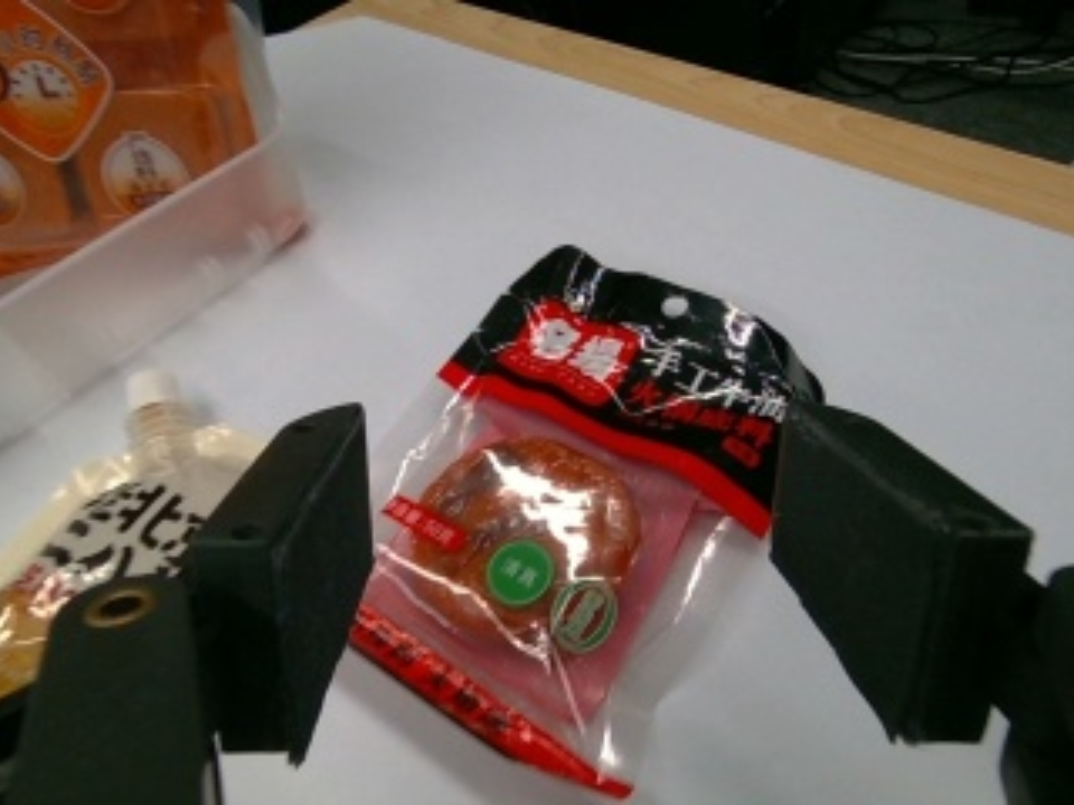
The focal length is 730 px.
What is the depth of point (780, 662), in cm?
18.0
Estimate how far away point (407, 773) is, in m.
0.177
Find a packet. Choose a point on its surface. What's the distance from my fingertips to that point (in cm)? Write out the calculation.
Where the fingertips would meet: at (569, 458), depth ≈ 11.2 cm
Packet: at (578, 461), depth ≈ 20.5 cm
Forward = object depth − fingertip depth = 20.5 − 11.2 = 9.3 cm
Right of the fingertips ≈ 1.0 cm
Down from the fingertips ≈ 0.8 cm
Straight-line distance = √(forward² + right² + down²) = √(9.3² + 1.0² + 0.8²) = 9.4 cm
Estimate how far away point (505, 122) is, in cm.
37.4
